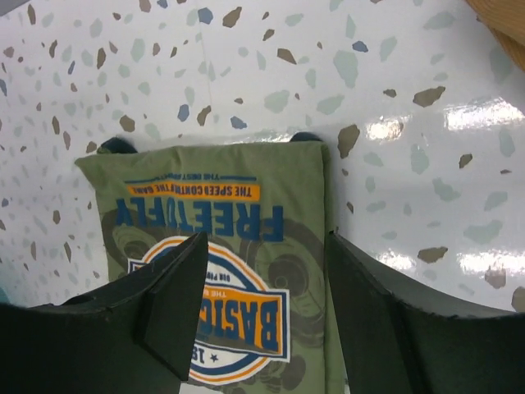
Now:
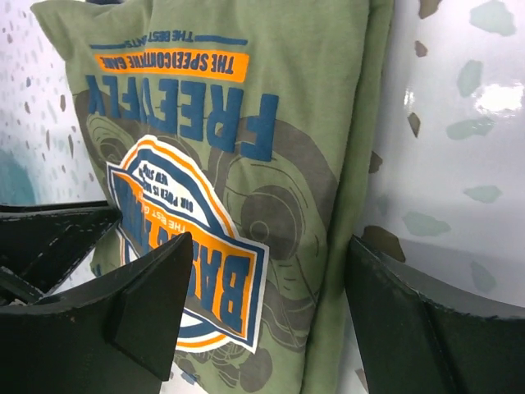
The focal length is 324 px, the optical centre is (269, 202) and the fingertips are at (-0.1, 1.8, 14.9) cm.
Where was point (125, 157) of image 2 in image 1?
[147, 253]
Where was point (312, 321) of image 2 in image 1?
[324, 325]
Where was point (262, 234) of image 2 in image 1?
[283, 283]
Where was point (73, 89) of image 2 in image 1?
[101, 209]
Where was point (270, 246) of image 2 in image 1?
[289, 289]
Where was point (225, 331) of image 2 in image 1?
[266, 354]
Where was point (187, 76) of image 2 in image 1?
[217, 199]
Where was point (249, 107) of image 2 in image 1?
[265, 213]
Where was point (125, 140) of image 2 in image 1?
[148, 241]
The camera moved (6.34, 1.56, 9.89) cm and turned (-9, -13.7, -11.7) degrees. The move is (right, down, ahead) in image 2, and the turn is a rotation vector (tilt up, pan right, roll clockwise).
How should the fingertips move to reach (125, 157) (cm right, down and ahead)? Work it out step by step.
Match in image 1: (147, 253)
Lens distortion: small
With the camera's turn undone = (147, 253) rotated by (9, 13.7, 11.7) degrees = (228, 184)
Shift in x = 228 − 125 = 103 px
Pixels from centre = 228 − 269 = -41 px
Depth = (focal length × move right − pixels from centre × move ahead) ÷ shift = (324 × 6.34 − (-41) × 9.89) ÷ 103 = (2054.16 − (-405.49)) ÷ 103 = 2459.65 ÷ 103 = 23.9 cm
Right of the camera = (x − centre x) × depth ÷ focal length = (125 − 269) × 23.9 ÷ 324 = -10.6 cm
Down from the camera = (y − centre y) × depth ÷ focal length = (157 − 202) × 23.9 ÷ 324 = -3.3 cm
Offset = (right, down, depth) − fingertips = (-10.6, -3.3, 23.9) − (-0.1, 1.8, 14.9) = (-10.5, -5.1, 9.0) cm
Between the fingers? no
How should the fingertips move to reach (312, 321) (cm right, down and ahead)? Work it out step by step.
Match in image 1: (324, 325)
Lens distortion: small
With the camera's turn undone = (324, 325) rotated by (9, 13.7, 11.7) degrees = (381, 292)
Shift in x = 381 − 312 = 69 px
Pixels from centre = 381 − 269 = 112 px
Depth = (focal length × move right − pixels from centre × move ahead) ÷ shift = (324 × 6.34 − 112 × 9.89) ÷ 69 = (2054.16 − 1107.68) ÷ 69 = 946.48 ÷ 69 = 13.7 cm
Right of the camera = (x − centre x) × depth ÷ focal length = (312 − 269) × 13.7 ÷ 324 = 1.8 cm
Down from the camera = (y − centre y) × depth ÷ focal length = (321 − 202) × 13.7 ÷ 324 = 5.0 cm
Offset = (right, down, depth) − fingertips = (1.8, 5.0, 13.7) − (-0.1, 1.8, 14.9) = (1.9, 3.2, -1.2) cm
Between the fingers? maybe
